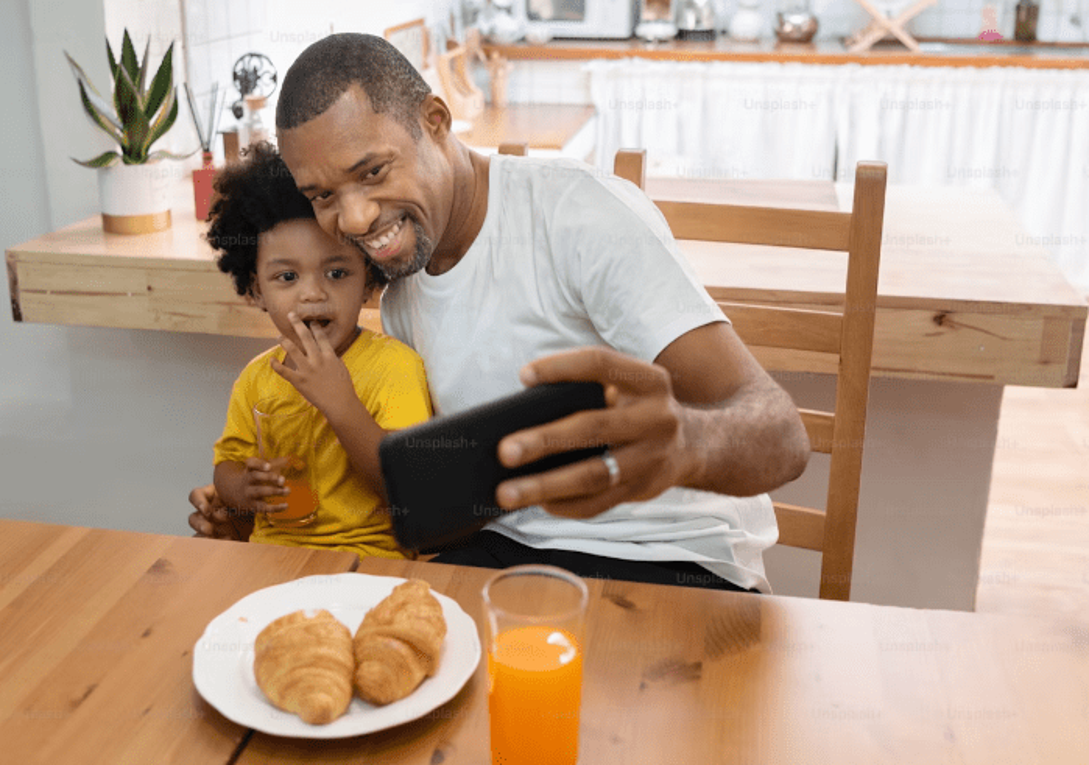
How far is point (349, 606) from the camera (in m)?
0.873
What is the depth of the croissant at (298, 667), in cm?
80.9
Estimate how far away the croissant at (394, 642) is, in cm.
82.9
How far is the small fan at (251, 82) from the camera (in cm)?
233.2
